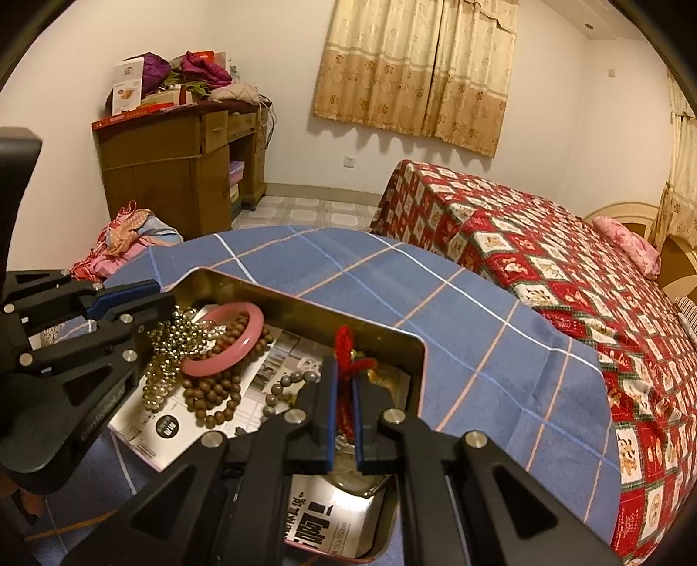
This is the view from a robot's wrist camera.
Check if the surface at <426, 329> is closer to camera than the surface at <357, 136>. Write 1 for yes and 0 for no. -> 1
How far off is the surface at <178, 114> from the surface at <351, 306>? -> 101.7 centimeters
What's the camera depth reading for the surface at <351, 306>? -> 26.6 centimeters
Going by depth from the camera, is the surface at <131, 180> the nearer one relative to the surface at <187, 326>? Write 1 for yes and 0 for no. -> 0
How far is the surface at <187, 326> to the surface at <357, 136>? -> 208.2 centimeters
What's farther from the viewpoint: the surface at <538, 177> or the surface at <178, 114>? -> the surface at <538, 177>
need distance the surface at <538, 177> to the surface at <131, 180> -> 307.0 centimeters
